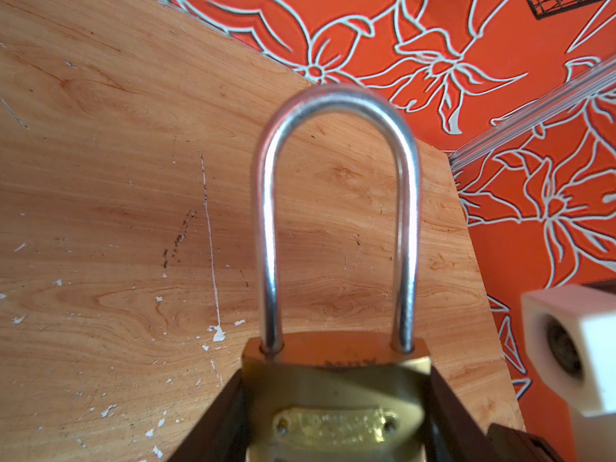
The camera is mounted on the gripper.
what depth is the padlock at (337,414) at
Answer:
It's roughly 3.1 in from the lens.
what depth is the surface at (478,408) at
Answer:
It's roughly 16.5 in from the lens.
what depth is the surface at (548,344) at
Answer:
It's roughly 3.7 in from the lens.
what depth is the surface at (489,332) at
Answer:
It's roughly 20.1 in from the lens.
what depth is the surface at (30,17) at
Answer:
It's roughly 10.4 in from the lens.
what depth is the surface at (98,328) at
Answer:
It's roughly 8.7 in from the lens.
